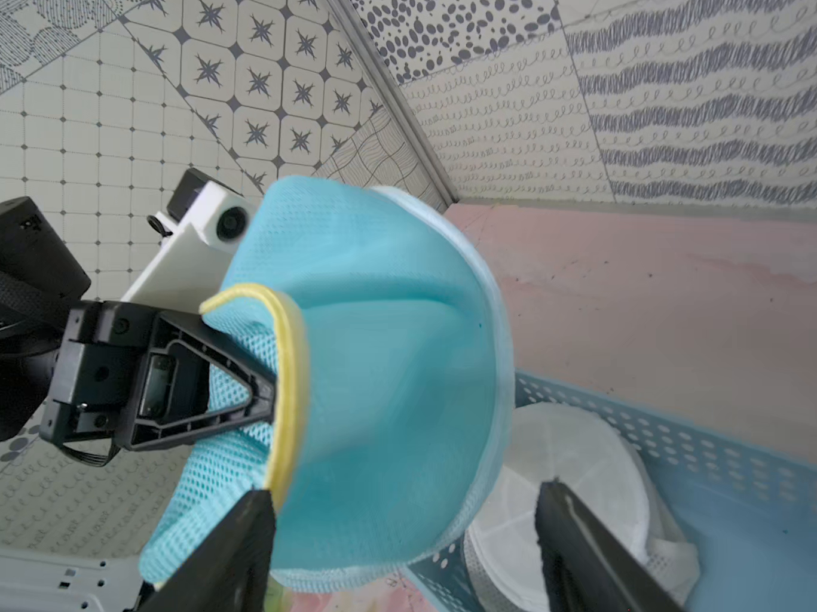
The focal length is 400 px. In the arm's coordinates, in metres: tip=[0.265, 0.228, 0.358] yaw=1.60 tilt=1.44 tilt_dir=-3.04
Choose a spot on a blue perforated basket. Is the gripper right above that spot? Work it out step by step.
Blue perforated basket: pixel (815, 548)
Spot straight below the gripper: below the picture
Offset right in the picture ≈ 0.150 m
Offset up in the picture ≈ 0.087 m
Picture right, in the arm's axes = (cos(yaw), sin(yaw)) = (cos(1.60), sin(1.60)) = (-0.029, 1.000)
Picture up, in the arm's axes = (-sin(yaw), cos(yaw)) = (-1.000, -0.029)
Move = offset right * picture right + offset up * picture up = 0.150 * (-0.029, 1.000) + 0.087 * (-1.000, -0.029) = (-0.091, 0.147) m
New position = tip + move = (0.265, 0.228) + (-0.091, 0.147) = (0.174, 0.375) m
Distance to move = sqrt((-0.091)^2 + 0.147^2) = 0.173 m
Lined up (within 0.02 m)? 0.173 >= 0.02, so no
